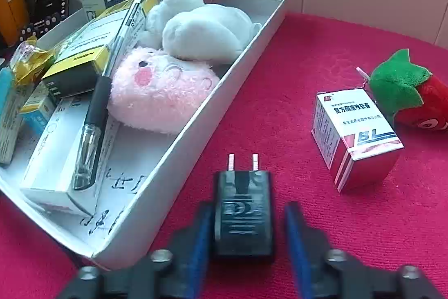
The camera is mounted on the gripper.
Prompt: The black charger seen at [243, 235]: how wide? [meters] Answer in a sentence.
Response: Measured across, the black charger seen at [243, 235] comes to 0.026 m.

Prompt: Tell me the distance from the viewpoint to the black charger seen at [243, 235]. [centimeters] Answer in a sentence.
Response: The distance from the camera to the black charger seen at [243, 235] is 10.3 cm.

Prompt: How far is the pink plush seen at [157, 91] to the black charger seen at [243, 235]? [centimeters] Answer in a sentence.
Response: The segment joining the pink plush seen at [157, 91] and the black charger seen at [243, 235] has a length of 8.4 cm.

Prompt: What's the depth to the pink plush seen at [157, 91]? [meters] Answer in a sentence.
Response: The pink plush seen at [157, 91] sits 0.124 m from the camera.

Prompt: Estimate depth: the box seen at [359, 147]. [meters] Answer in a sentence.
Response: Relative to the camera, the box seen at [359, 147] sits at a depth of 0.113 m.

